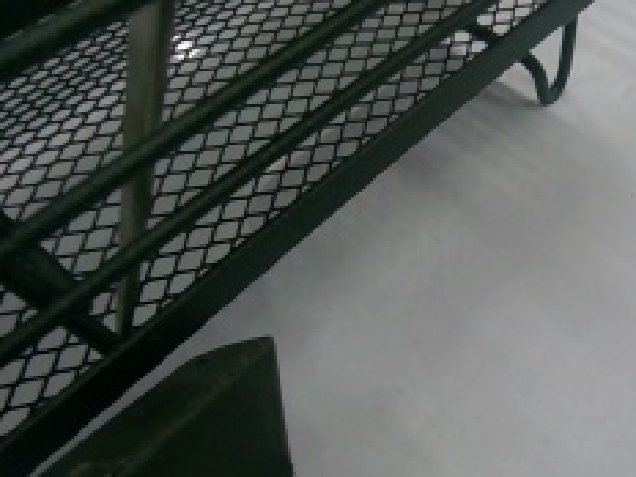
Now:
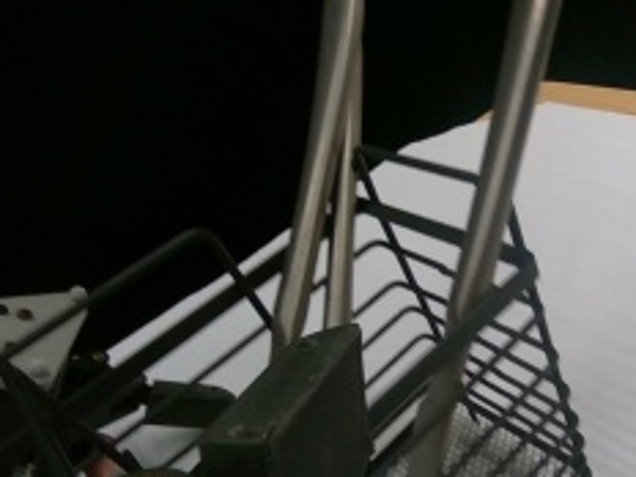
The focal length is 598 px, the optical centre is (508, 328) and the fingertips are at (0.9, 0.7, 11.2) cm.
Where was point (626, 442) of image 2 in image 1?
[623, 13]
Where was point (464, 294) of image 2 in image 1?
out of view
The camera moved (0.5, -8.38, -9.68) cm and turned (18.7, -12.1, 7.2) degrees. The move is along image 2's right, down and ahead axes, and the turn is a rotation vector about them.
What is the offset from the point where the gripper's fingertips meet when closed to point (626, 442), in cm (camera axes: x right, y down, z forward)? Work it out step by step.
In image 1: (623, 13)
Lens distortion: small
Corrected for the turn = (623, 13) rotated by (-18.7, 12.1, -7.2) degrees = (714, 204)
Shift in y = 204 − 442 = -238 px
Pixels from centre = 204 − 328 = -124 px
Depth = (focal length × move down − pixels from centre × move ahead) ÷ shift = (598 × (-8.38) − (-124) × (-9.68)) ÷ (-238) = (-5011.24 − 1200.32) ÷ (-238) = -6211.56 ÷ (-238) = 26.1 cm
Right of the camera = (x − centre x) × depth ÷ focal length = (626 − 508) × 26.1 ÷ 598 = 5.2 cm
Down from the camera = (y − centre y) × depth ÷ focal length = (442 − 328) × 26.1 ÷ 598 = 5.0 cm
Offset = (right, down, depth) − fingertips = (5.2, 5.0, 26.1) − (0.9, 0.7, 11.2) = (4.3, 4.3, 14.9) cm
Between the fingers? no
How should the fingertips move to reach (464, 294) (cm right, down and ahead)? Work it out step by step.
In image 1: out of view, so can't triangulate
Depth by eye ≈ 14.8 cm
Right of the camera = (x − centre x) × depth ÷ focal length = (464 − 508) × 14.8 ÷ 598 = -1.1 cm
Down from the camera = (y − centre y) × depth ÷ focal length = (294 − 328) × 14.8 ÷ 598 = -0.8 cm
Offset = (right, down, depth) − fingertips = (-1.1, -0.8, 14.8) − (0.9, 0.7, 11.2) = (-2.0, -1.5, 3.6) cm
Between the fingers? no
